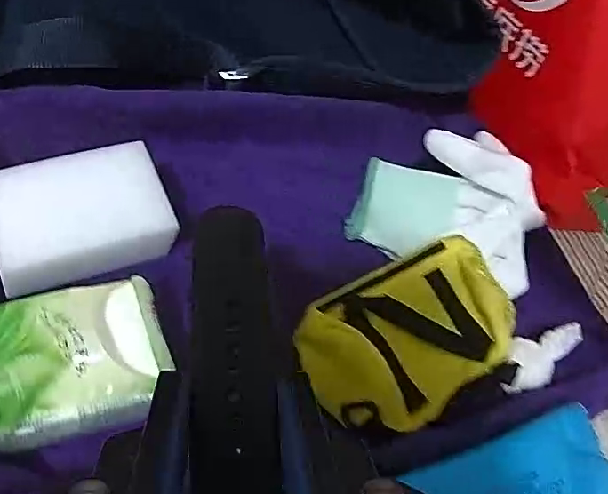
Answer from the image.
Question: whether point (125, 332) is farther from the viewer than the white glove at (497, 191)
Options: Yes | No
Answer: No

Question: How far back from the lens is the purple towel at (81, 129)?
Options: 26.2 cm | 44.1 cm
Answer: 26.2 cm

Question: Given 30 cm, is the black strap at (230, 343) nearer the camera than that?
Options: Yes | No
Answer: Yes

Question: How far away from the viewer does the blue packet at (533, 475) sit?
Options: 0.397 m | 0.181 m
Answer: 0.181 m

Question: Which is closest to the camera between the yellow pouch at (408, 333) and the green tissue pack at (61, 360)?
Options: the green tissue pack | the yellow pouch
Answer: the green tissue pack

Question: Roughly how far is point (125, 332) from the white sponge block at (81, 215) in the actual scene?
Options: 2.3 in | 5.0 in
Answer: 2.3 in

